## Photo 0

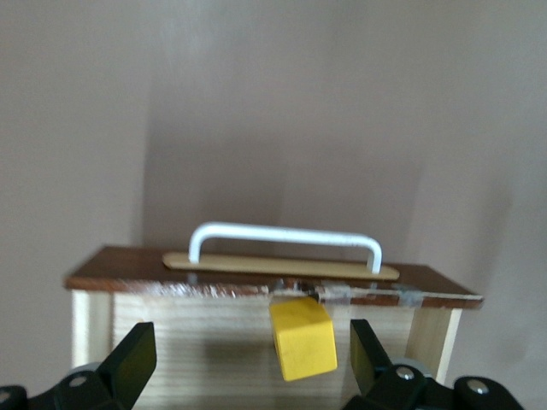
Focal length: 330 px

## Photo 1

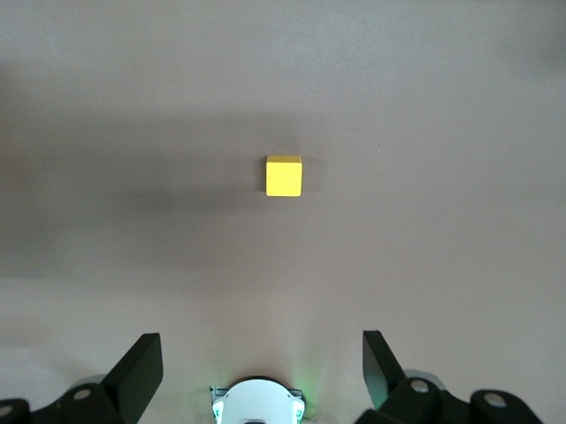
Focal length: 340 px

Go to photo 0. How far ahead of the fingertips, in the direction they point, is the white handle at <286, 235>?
approx. 10.8 centimetres
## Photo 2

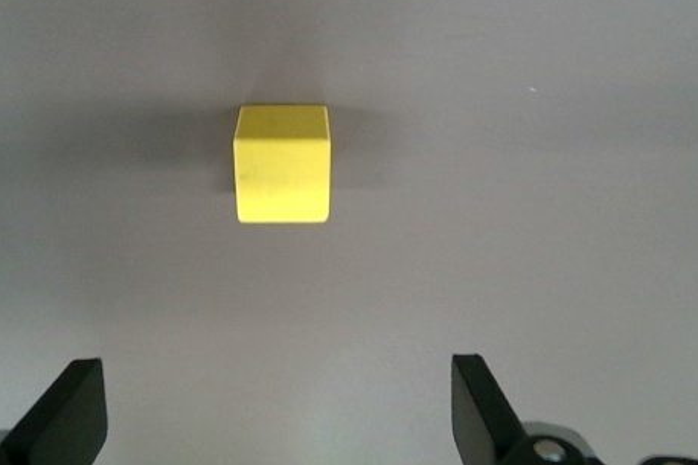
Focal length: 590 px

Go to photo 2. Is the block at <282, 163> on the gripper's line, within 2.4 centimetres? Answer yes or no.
no
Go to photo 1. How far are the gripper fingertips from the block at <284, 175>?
approx. 33.4 centimetres
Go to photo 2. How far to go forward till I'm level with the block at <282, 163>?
approx. 13.8 centimetres
